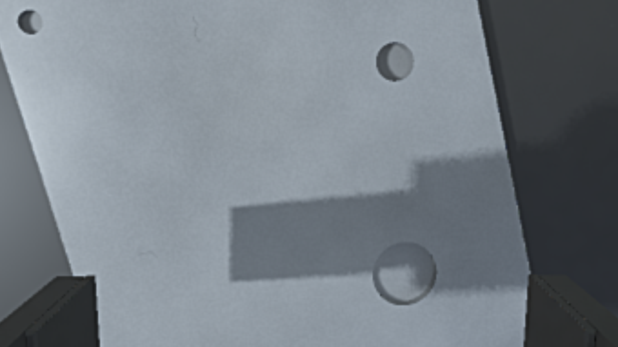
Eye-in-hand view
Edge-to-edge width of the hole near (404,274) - 1.9 cm
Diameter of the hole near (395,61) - 1.1 cm
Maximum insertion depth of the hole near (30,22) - 0.3 cm
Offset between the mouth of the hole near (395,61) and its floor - 0.6 cm
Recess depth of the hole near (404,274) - 0.3 cm
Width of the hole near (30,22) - 0.6 cm
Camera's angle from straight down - 10°
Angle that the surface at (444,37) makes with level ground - 0°
